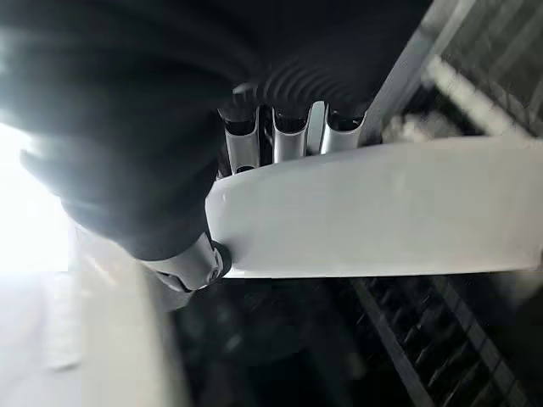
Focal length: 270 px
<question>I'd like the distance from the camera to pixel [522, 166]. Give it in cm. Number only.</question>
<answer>9.8</answer>
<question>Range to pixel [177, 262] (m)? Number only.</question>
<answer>0.084</answer>
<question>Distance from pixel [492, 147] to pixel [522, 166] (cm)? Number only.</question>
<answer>1.3</answer>
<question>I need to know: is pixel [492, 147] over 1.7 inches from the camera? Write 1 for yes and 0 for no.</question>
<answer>1</answer>
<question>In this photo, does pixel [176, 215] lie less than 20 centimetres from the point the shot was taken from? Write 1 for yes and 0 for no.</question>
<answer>1</answer>
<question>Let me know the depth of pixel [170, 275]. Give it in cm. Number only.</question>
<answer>9.2</answer>
